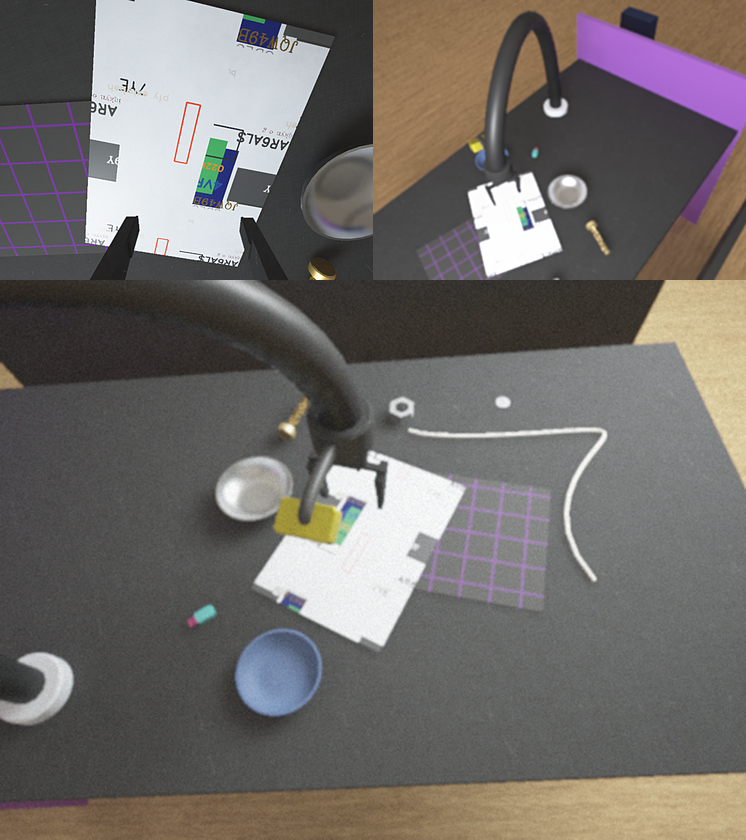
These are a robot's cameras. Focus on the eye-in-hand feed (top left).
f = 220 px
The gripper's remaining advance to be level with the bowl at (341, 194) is 10.0 cm.
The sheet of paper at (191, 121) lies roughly 10.8 cm from the fingertips.
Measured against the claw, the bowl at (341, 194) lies right.
